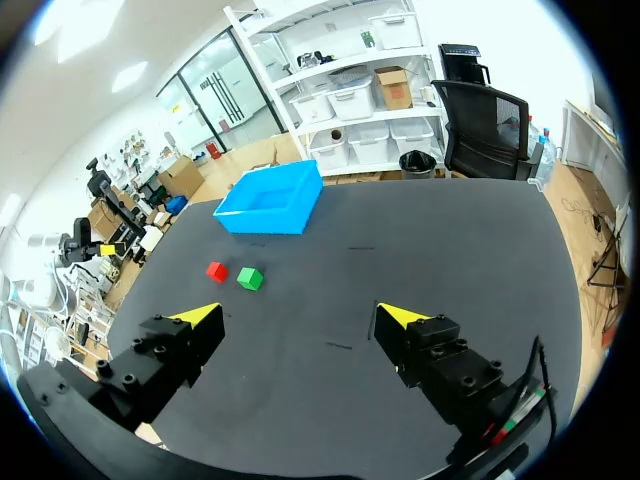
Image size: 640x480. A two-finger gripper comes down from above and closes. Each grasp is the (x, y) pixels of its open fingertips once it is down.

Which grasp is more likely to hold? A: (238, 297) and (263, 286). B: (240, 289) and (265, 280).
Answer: B

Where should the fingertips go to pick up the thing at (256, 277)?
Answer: [[244, 296], [260, 267]]

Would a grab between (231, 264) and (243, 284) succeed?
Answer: No

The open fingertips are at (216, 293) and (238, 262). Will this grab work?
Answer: No

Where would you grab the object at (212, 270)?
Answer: [[211, 283], [227, 263]]

